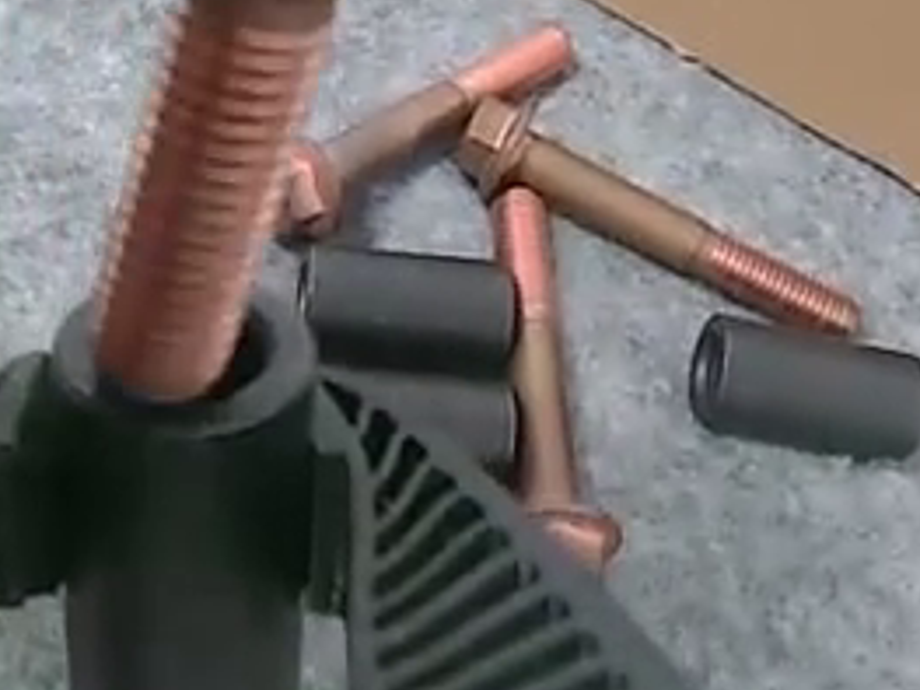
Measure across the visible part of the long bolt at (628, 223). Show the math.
Real size ≈ 7.0 cm
Opposite edges: (466, 130), (808, 328)
Size in the image = √((808 - 466)² + (328 - 130)²) = 395 px
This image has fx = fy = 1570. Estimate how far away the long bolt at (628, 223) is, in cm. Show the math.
Distance = focal length · real size / size in the image = 1570 · 7.0 / 395 = 27.8 cm
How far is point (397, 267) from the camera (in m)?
0.264
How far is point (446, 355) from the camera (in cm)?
26.3
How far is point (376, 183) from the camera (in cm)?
29.2
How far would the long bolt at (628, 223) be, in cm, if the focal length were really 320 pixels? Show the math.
Distance = focal length · real size / size in the image = 320 · 7.0 / 395 = 5.7 cm
